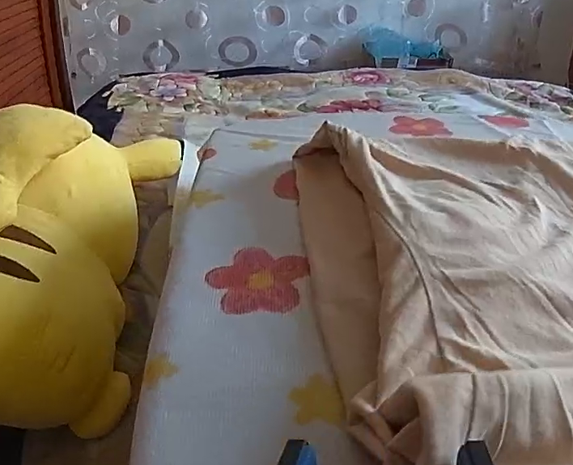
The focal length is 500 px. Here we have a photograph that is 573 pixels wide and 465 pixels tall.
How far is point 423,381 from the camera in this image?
0.15 metres

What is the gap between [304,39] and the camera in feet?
6.61

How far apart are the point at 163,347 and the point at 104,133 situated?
0.91 m

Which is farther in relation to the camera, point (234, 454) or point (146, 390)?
point (146, 390)

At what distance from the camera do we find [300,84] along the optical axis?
4.459ft

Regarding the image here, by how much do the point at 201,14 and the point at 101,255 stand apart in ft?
5.51

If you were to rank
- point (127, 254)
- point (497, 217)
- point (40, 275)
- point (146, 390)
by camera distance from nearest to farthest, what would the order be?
1. point (146, 390)
2. point (497, 217)
3. point (40, 275)
4. point (127, 254)

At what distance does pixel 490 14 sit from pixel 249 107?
4.472 ft

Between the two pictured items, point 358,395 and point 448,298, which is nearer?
point 358,395

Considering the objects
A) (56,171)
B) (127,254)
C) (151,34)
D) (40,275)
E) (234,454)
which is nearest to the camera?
(234,454)

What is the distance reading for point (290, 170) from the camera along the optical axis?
0.36m

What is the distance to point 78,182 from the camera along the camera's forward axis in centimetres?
52.1

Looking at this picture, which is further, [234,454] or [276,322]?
[276,322]

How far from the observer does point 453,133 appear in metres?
0.41

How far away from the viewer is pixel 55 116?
0.49 m

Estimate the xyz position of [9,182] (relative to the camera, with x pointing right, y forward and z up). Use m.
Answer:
(-0.269, 0.429, 0.060)

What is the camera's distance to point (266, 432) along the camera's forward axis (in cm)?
17.7

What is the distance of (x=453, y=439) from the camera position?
0.427 ft

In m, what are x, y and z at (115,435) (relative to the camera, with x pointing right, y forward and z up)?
(-0.182, 0.459, -0.194)

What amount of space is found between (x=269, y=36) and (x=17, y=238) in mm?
1766

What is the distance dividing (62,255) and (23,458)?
212 millimetres

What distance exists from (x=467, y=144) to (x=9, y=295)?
396 mm

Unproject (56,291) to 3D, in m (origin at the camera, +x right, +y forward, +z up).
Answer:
(-0.213, 0.423, -0.044)
